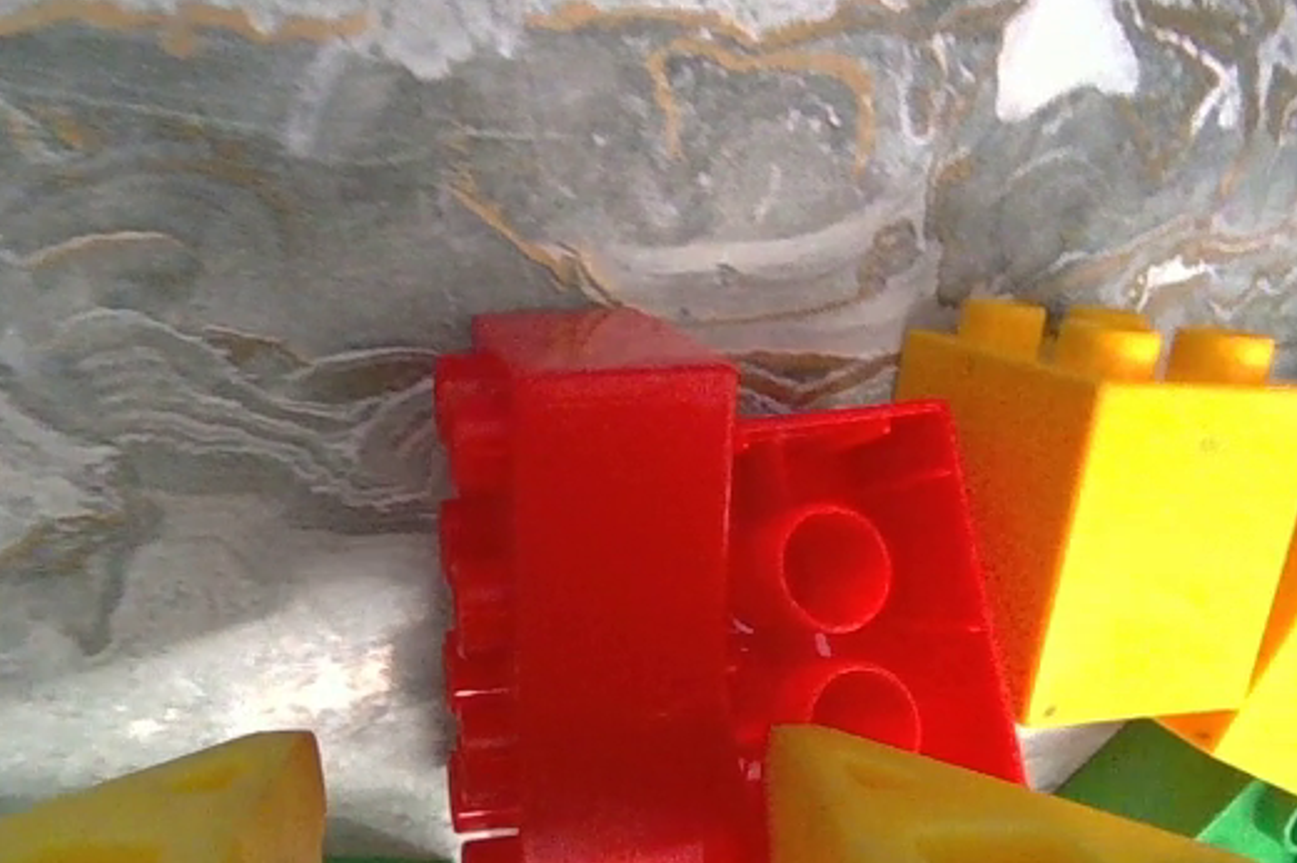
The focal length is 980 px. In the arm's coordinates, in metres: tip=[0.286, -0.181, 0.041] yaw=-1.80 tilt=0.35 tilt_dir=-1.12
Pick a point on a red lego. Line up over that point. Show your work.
Red lego: pixel (679, 577)
Going straight down, the gripper lands at: (537, 783)
Error right in the picture ≈ 0.011 m
Error up in the picture ≈ 0.022 m
Picture right, in the arm's axes = (cos(yaw), sin(yaw)) = (cos(-1.80), sin(-1.80)) = (-0.227, -0.974)
Picture up, in the arm's axes = (-sin(yaw), cos(yaw)) = (0.974, -0.227)
Move = error right · picture right + error up · picture up = 0.011 · (-0.227, -0.974) + 0.022 · (0.974, -0.227) = (0.019, -0.016) m
Target = tip + move = (0.286, -0.181) + (0.019, -0.016) = (0.305, -0.197) m
Distance to move = √(0.019² + (-0.016)²) = 0.025 m
Already lined up (within 0.02 m)? 0.025 ≥ 0.02, so no
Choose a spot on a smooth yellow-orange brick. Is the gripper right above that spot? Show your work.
Smooth yellow-orange brick: pixel (1136, 490)
Going straight down, the gripper lands at: (537, 783)
Error right in the picture ≈ 0.063 m
Error up in the picture ≈ 0.025 m
Picture right, in the arm's axes = (cos(yaw), sin(yaw)) = (cos(-1.80), sin(-1.80)) = (-0.227, -0.974)
Picture up, in the arm's axes = (-sin(yaw), cos(yaw)) = (0.974, -0.227)
Move = error right · picture right + error up · picture up = 0.063 · (-0.227, -0.974) + 0.025 · (0.974, -0.227) = (0.010, -0.067) m
Target = tip + move = (0.286, -0.181) + (0.010, -0.067) = (0.296, -0.248) m
Distance to move = √(0.010² + (-0.067)²) = 0.068 m
Lined up (within 0.02 m)? 0.068 ≥ 0.02, so no
